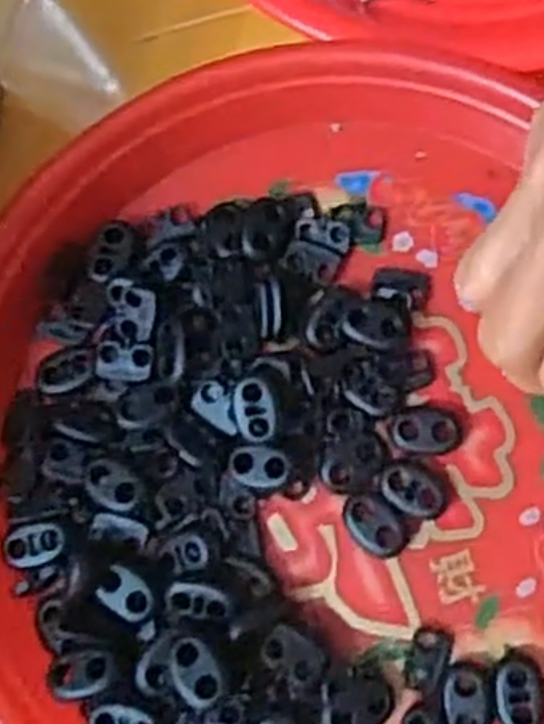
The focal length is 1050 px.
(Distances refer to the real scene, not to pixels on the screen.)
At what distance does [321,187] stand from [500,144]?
6.1cm

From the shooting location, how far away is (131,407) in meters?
0.33

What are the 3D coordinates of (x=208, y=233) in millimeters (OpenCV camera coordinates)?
(-20, -42, 341)

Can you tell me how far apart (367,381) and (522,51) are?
0.12m

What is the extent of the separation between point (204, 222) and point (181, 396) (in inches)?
2.29

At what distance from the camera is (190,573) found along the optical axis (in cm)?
31.7

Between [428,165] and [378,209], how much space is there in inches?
0.89

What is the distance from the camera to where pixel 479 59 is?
323mm

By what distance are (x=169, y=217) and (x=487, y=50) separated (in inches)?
4.60

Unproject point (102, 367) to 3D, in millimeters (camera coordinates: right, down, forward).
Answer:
(-51, 1, 333)

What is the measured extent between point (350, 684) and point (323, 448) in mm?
67

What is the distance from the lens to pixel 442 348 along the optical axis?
0.33m

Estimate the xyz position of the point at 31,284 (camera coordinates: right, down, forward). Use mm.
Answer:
(-75, -25, 343)

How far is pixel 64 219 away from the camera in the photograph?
34.0 cm

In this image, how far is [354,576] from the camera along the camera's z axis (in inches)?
12.70

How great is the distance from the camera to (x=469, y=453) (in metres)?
0.32

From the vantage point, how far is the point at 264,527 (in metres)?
0.33

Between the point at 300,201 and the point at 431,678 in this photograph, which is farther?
the point at 300,201

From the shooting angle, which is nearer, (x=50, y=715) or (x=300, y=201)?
(x=50, y=715)

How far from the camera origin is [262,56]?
1.078 feet
